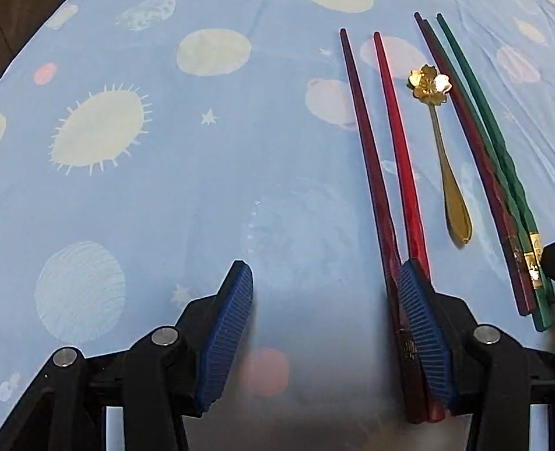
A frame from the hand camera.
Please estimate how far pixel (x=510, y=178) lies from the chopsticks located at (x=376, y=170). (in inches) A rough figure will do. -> 3 in
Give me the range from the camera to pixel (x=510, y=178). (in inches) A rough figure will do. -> 7 in
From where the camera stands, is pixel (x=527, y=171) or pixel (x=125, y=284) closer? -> pixel (x=125, y=284)
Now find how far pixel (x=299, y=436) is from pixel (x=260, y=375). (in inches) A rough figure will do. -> 1 in
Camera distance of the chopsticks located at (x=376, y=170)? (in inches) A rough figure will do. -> 7 in
